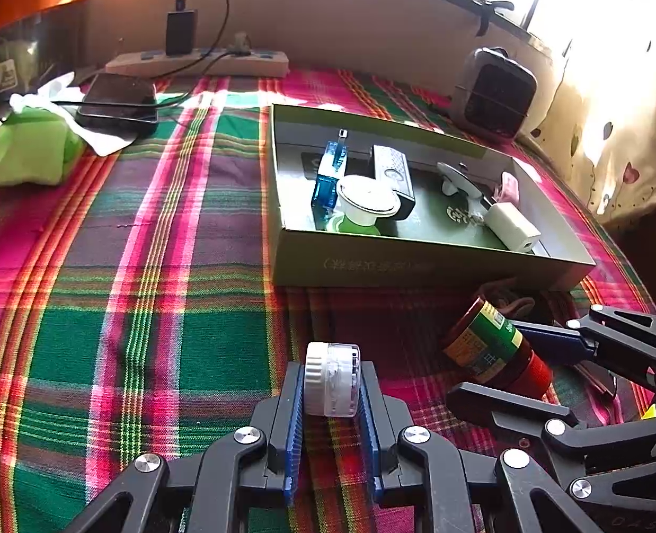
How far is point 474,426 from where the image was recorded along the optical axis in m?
0.127

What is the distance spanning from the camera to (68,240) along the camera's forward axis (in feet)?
0.467

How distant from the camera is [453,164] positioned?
0.282 metres

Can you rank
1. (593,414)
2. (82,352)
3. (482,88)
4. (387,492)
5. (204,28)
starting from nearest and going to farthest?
(387,492) → (82,352) → (593,414) → (482,88) → (204,28)

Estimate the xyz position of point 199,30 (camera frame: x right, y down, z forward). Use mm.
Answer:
(-210, -395, 408)

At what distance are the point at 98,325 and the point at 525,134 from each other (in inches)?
26.59

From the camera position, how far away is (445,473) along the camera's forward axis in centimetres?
6.0

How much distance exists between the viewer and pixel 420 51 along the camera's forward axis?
1.599 feet

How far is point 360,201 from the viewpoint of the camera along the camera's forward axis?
0.516ft

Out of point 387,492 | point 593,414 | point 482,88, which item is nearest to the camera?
point 387,492

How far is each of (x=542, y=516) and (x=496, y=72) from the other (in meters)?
0.483

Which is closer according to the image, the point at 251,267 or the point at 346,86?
the point at 251,267

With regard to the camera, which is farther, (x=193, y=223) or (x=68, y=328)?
(x=193, y=223)

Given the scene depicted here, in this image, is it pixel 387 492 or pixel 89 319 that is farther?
pixel 89 319

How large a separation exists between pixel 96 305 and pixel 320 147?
0.657 feet

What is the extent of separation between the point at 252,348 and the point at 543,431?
120 millimetres

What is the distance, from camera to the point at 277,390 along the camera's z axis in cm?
12.1

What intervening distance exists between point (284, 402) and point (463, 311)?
0.400 ft

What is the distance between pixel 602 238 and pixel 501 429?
0.407m

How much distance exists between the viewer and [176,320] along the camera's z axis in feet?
0.428

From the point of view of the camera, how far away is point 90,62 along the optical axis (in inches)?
15.13

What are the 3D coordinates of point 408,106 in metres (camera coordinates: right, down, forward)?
(0.117, -0.236, 0.427)

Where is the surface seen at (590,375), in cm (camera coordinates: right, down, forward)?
(17.8, 7.0, 15.9)
